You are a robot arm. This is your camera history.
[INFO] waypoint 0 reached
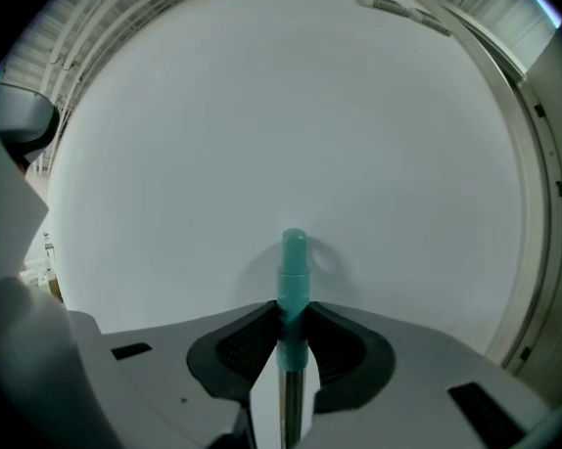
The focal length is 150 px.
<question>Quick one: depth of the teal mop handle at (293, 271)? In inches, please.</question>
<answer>Estimated at 3.8 in.</answer>
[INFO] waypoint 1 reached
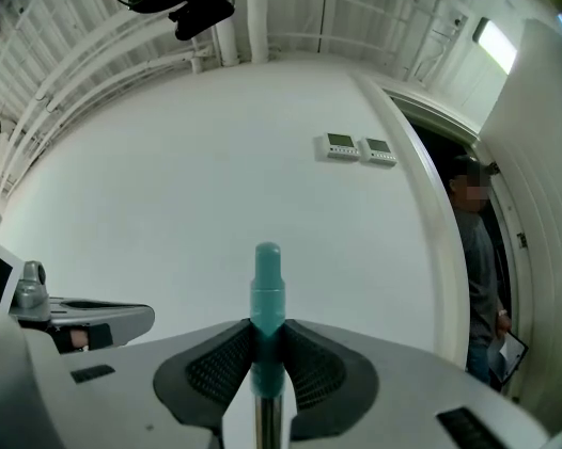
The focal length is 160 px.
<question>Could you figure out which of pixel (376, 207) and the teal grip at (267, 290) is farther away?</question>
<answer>Pixel (376, 207), it's more distant.</answer>
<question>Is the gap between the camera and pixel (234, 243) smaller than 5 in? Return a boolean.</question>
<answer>false</answer>
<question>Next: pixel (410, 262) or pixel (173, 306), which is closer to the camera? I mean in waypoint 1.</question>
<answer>It's pixel (173, 306).</answer>
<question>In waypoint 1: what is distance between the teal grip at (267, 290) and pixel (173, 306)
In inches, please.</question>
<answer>10.0 in or so.</answer>
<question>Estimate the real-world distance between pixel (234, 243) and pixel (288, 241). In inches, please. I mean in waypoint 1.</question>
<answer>About 3.9 in, straight-line.</answer>
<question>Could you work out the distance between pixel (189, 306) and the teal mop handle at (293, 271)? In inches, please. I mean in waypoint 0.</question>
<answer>About 4.8 in, straight-line.</answer>
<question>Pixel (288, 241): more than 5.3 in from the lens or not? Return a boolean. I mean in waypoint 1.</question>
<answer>true</answer>
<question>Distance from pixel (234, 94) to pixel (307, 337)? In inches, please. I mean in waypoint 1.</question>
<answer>roughly 27.0 in</answer>
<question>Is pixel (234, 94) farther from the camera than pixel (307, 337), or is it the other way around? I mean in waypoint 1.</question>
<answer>Pixel (234, 94), I'd say.</answer>
